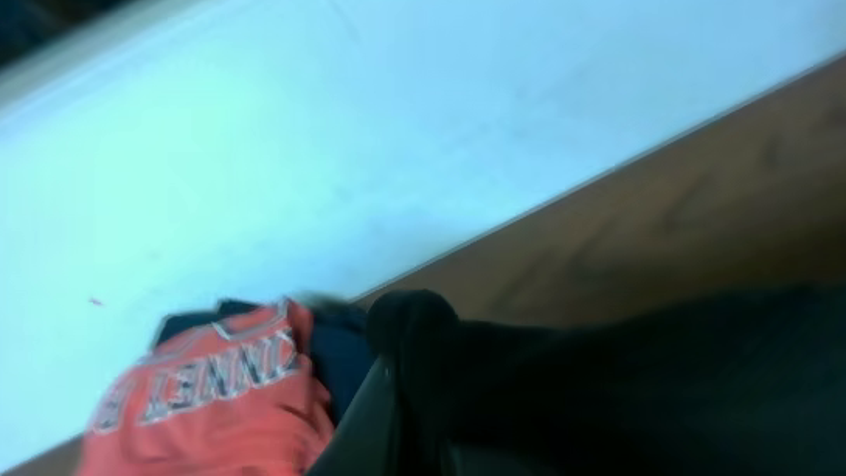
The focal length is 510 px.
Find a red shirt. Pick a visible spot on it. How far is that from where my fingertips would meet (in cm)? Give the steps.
Where the fingertips would meet: pixel (415, 376), depth ≈ 9.5 cm
Red shirt: pixel (214, 411), depth ≈ 37.0 cm
Ahead = object depth - fingertip depth = 37.0 - 9.5 = 27.5 cm
Right of the fingertips ≈ -15.1 cm
Down from the fingertips ≈ 12.4 cm
Total distance = sqrt(ahead^2 + right^2 + down^2) = sqrt(27.5^2 + (-15.1)^2 + 12.4^2) = 33.7 cm
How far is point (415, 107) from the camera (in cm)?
48.0
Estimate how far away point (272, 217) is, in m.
0.512
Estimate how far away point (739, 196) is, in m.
0.530
